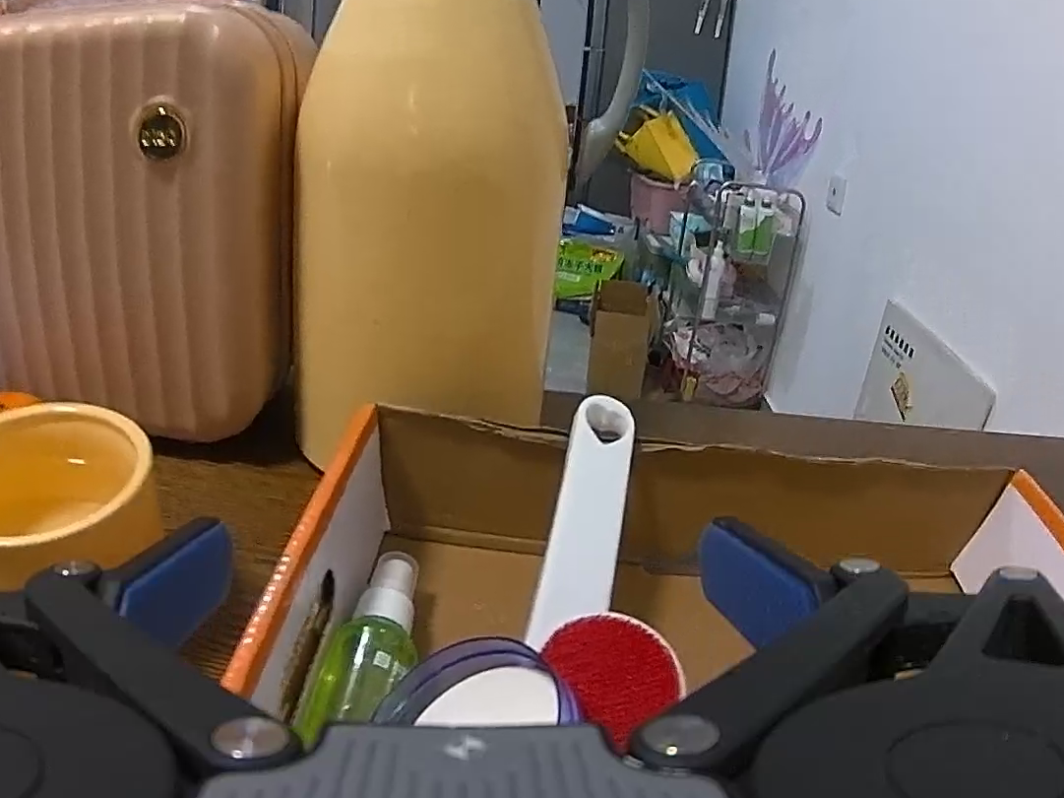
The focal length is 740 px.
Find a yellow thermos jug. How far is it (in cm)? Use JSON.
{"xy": [432, 177], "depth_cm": 31.7}
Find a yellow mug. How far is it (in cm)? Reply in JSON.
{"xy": [30, 503], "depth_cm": 27.1}
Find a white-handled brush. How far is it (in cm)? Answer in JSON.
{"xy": [587, 513], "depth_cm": 26.0}
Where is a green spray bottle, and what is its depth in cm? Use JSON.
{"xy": [368, 655], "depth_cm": 23.1}
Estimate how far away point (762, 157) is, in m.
2.166
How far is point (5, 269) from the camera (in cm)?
33.7
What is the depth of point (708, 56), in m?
2.609
